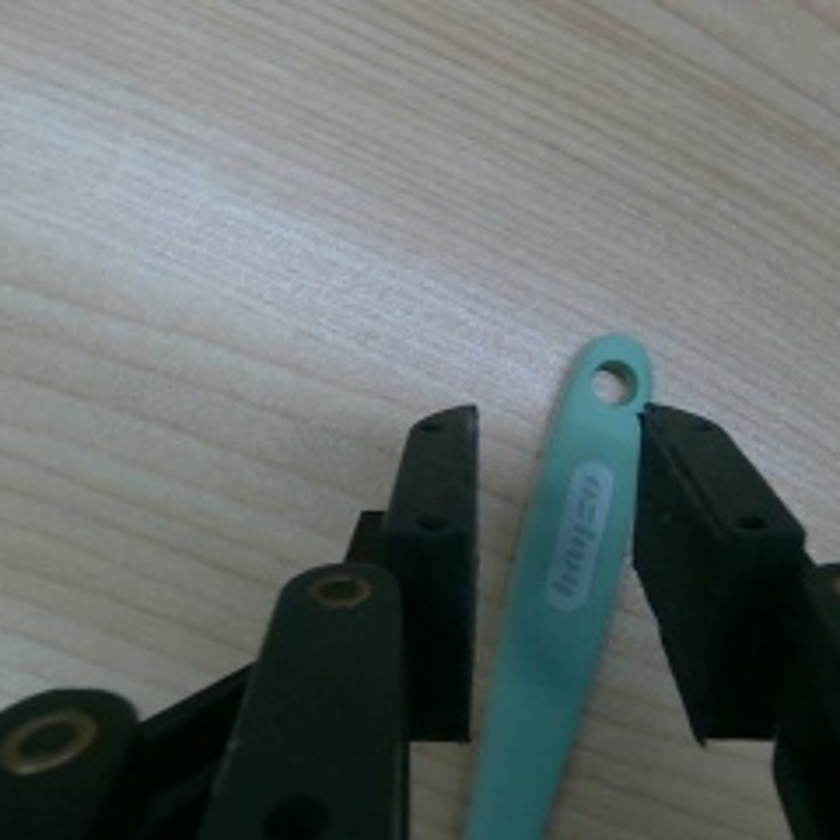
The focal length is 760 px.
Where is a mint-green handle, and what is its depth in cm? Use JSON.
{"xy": [575, 526], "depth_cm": 11.6}
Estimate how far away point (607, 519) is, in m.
0.11
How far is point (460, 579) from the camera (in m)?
0.08
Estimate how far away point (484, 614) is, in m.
0.13
